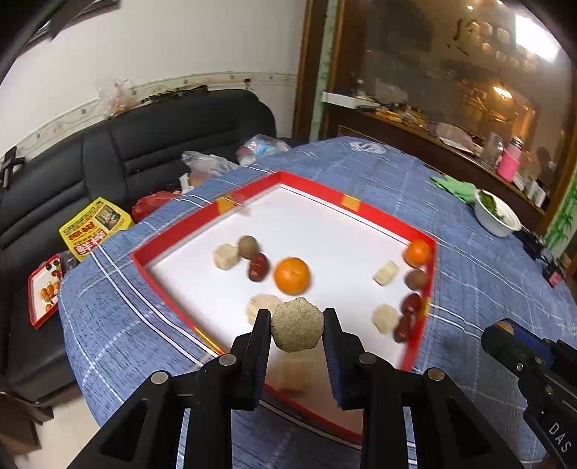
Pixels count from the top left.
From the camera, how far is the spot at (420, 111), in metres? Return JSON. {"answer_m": 0.884}
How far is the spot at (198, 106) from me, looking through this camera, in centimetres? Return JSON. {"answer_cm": 95.4}
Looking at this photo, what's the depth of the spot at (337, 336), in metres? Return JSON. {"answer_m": 0.088}
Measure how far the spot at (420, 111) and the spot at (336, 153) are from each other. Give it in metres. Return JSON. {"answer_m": 0.771}
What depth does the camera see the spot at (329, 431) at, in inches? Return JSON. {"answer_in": 4.4}
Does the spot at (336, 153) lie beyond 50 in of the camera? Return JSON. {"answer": false}
